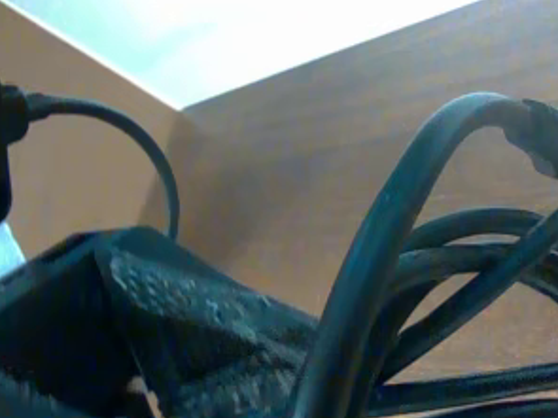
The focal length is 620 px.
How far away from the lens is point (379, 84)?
0.722m

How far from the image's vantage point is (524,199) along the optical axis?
1.656 ft

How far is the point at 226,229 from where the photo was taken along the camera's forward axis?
843 mm

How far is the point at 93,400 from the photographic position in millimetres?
173

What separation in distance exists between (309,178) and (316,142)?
0.169ft

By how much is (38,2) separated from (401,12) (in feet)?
1.790

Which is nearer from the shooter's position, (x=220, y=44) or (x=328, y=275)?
(x=328, y=275)

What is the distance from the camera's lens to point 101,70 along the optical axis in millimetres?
1039

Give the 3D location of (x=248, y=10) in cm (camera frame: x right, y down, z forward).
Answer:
(-3.7, -25.1, 79.3)

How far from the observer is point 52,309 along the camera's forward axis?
161 mm

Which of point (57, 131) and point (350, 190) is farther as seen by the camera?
point (57, 131)

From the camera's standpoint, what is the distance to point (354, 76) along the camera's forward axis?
0.765 meters

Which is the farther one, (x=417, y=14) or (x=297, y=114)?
(x=297, y=114)

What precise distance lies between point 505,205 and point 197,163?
1.890 ft

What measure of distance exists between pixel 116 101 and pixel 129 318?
3.070ft

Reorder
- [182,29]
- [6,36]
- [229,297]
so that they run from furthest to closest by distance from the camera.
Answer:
1. [6,36]
2. [182,29]
3. [229,297]

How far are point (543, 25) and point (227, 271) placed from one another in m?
0.460

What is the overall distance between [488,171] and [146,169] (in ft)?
2.207

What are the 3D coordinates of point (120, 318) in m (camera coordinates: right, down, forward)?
(-0.045, 0.031, 0.175)

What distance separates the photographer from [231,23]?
83.0 centimetres

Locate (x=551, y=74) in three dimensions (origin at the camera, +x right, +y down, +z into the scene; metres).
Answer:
(0.242, -0.119, 0.539)

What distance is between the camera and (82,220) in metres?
0.998

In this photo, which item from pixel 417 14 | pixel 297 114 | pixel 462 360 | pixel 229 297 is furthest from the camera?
pixel 297 114
